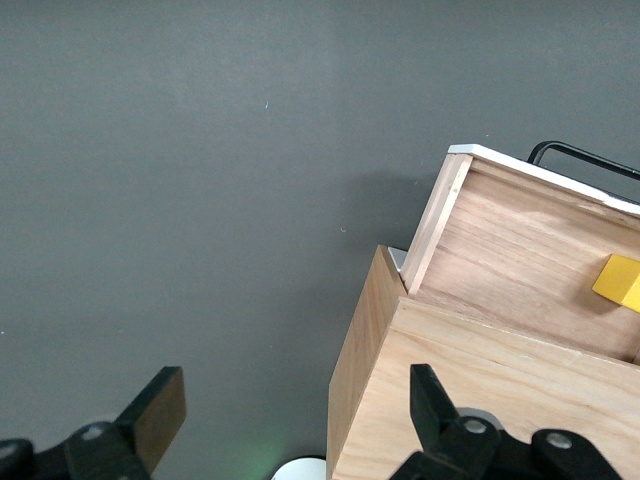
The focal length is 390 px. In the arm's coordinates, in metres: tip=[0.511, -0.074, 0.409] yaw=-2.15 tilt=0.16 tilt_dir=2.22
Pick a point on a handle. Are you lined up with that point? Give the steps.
Handle: pixel (563, 147)
Going straight down, the gripper lands at: (331, 219)
Offset right in the image ≈ 0.244 m
Offset up in the image ≈ 0.098 m
Image right, in the arm's axes = (cos(yaw), sin(yaw)) = (cos(-2.15), sin(-2.15)) = (-0.547, -0.837)
Image up, in the arm's axes = (-sin(yaw), cos(yaw)) = (0.837, -0.547)
Move = offset right * image right + offset up * image up = 0.244 * (-0.547, -0.837) + 0.098 * (0.837, -0.547) = (-0.051, -0.258) m
Goal = tip + move = (0.511, -0.074) + (-0.051, -0.258) = (0.460, -0.332) m
Length of the move = sqrt((-0.051)^2 + (-0.258)^2) = 0.263 m
Lined up (within 0.02 m)? 0.263 >= 0.02, so no
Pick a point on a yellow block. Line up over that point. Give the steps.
Yellow block: pixel (616, 284)
Going straight down, the gripper lands at: (331, 219)
Offset right in the image ≈ 0.319 m
Offset up in the image ≈ -0.049 m
Image right, in the arm's axes = (cos(yaw), sin(yaw)) = (cos(-2.15), sin(-2.15)) = (-0.547, -0.837)
Image up, in the arm's axes = (-sin(yaw), cos(yaw)) = (0.837, -0.547)
Move = offset right * image right + offset up * image up = 0.319 * (-0.547, -0.837) + (-0.049) * (0.837, -0.547) = (-0.216, -0.240) m
Goal = tip + move = (0.511, -0.074) + (-0.216, -0.240) = (0.295, -0.314) m
Length of the move = sqrt((-0.216)^2 + (-0.240)^2) = 0.323 m
Lined up to begin with (within 0.02 m)? 0.323 >= 0.02, so no
